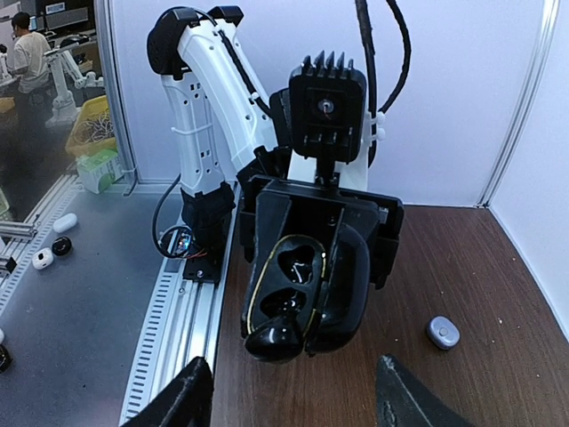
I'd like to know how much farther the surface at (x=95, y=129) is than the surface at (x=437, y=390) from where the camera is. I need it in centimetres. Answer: Roughly 43.4 cm farther from the camera.
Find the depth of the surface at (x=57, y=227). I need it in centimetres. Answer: Looks like 55.6 cm.
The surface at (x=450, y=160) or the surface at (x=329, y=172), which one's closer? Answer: The surface at (x=329, y=172), by the look of it.
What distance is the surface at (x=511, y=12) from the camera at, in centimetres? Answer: The depth is 46.1 cm.
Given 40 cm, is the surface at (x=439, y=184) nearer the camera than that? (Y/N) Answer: N
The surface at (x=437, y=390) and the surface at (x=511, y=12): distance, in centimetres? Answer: Close to 80.3 cm.
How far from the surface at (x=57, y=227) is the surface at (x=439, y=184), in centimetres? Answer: roughly 98.8 cm
